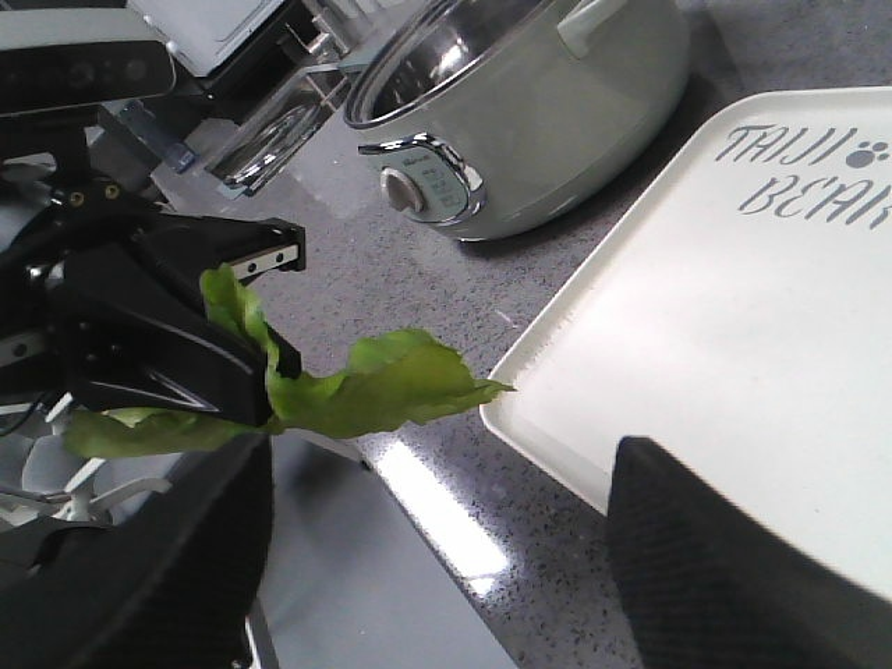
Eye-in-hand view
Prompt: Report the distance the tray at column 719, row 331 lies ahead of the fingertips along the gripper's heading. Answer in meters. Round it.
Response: 0.21

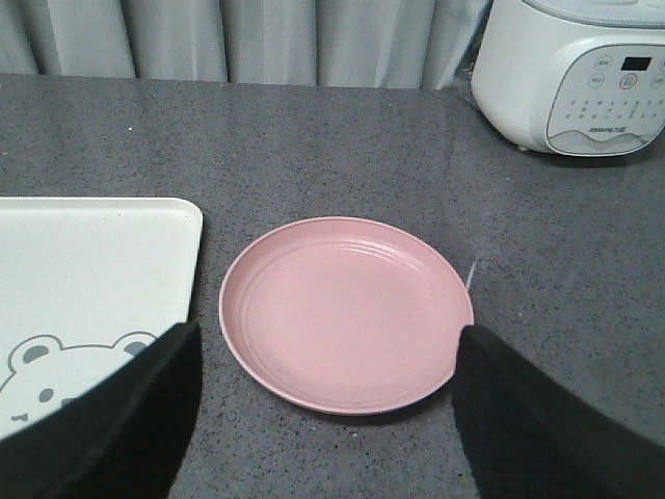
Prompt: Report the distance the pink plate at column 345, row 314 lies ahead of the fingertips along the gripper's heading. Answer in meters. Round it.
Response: 0.27

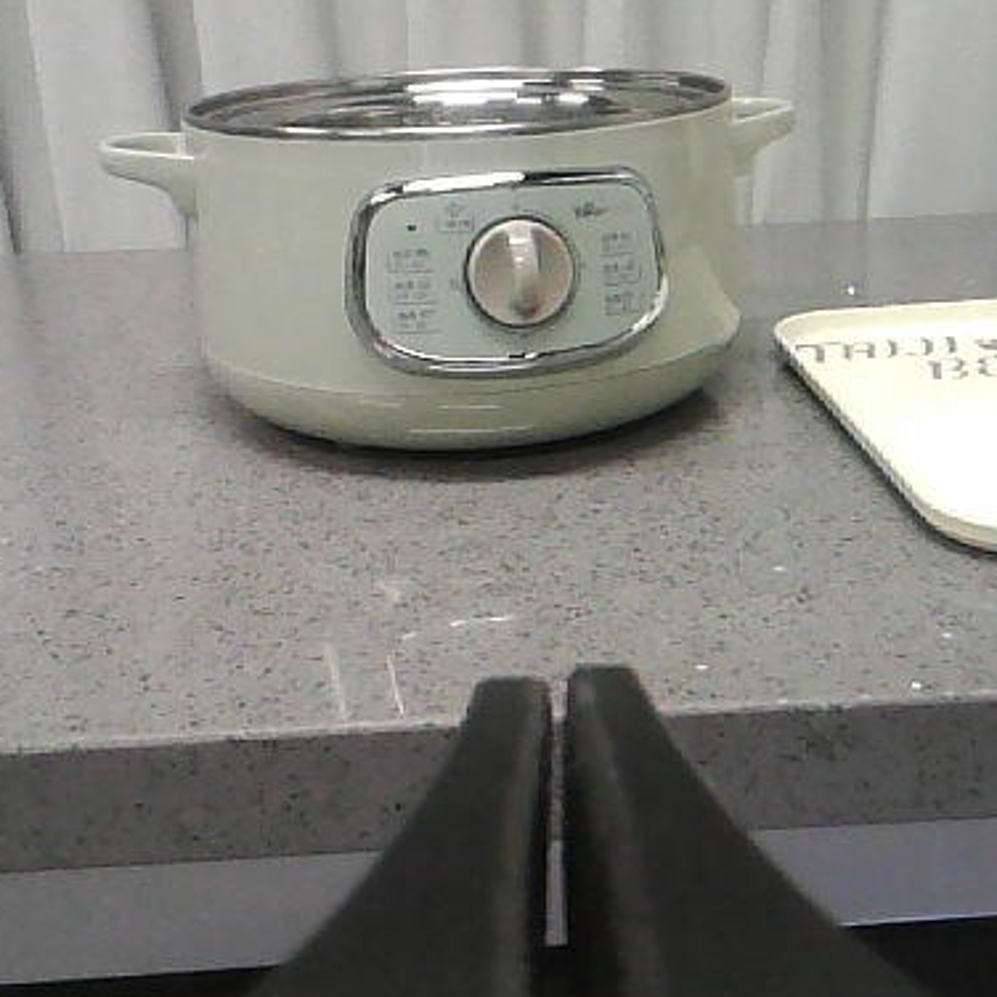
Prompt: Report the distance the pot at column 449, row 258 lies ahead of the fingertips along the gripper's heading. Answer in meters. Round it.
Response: 0.36

